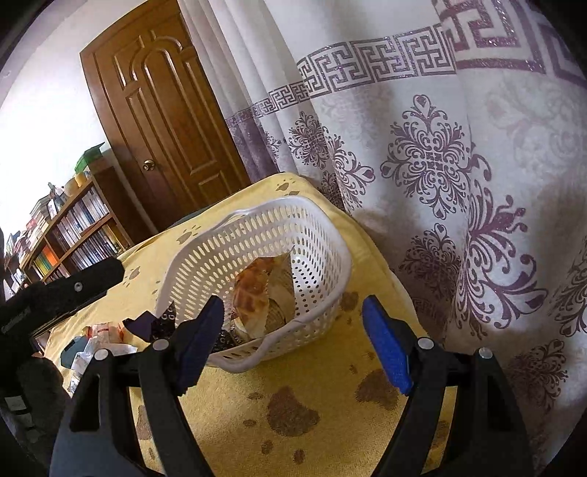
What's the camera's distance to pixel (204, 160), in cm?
123.5 centimeters

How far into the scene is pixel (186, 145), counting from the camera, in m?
1.162 meters

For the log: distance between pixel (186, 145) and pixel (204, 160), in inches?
6.0 inches

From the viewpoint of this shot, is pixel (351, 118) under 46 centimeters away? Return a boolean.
True

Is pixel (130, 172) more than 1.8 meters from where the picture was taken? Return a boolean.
False

